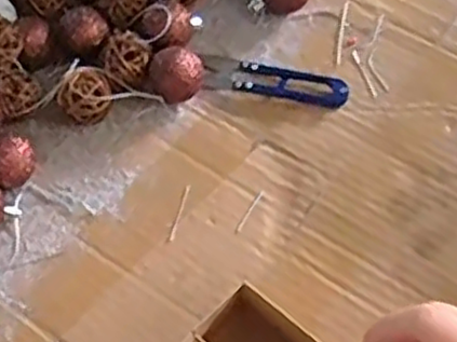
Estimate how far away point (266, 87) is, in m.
0.533
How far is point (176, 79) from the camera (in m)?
0.511
